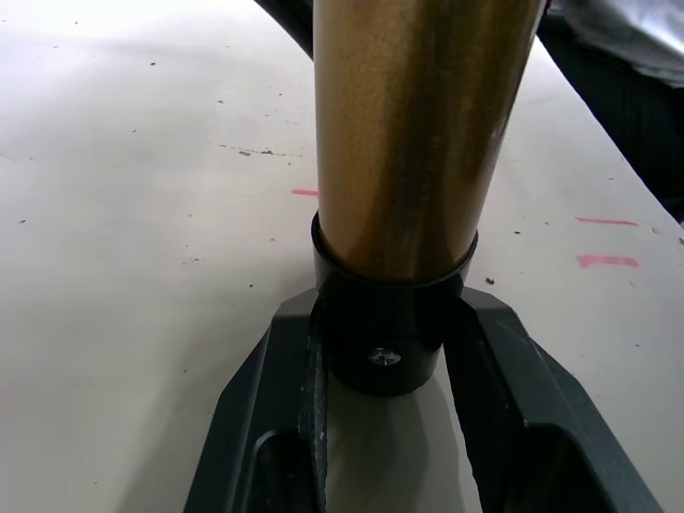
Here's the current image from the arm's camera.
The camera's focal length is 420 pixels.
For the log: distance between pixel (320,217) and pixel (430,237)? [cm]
approx 2.0cm
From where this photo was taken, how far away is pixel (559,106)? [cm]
Pixel (559,106) sits about 21.0cm away.
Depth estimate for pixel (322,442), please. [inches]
That's 2.8in.
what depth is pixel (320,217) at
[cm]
Around 7.5cm.
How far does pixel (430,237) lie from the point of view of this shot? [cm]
It's about 6.6cm away.
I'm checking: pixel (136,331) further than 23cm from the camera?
no
